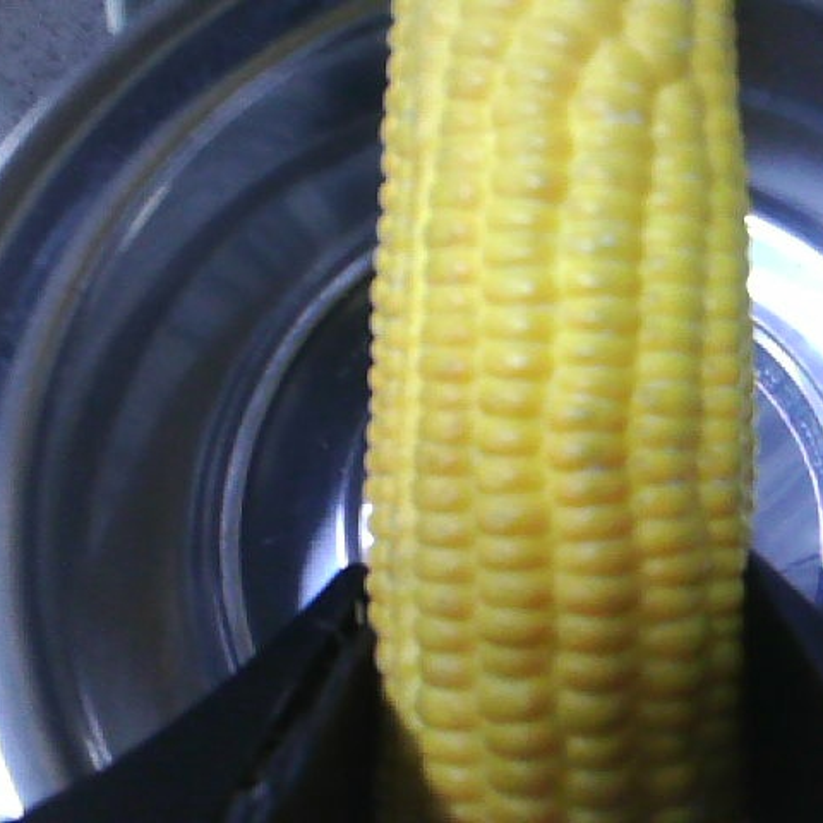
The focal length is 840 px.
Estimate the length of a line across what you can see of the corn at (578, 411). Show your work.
Physical size ≈ 4.3 cm
Opposite edges: (372, 411), (750, 411)
Size in pixels = 750 - 372 = 378 px
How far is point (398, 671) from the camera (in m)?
0.091
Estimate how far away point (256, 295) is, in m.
0.184
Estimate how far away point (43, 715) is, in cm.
13.0
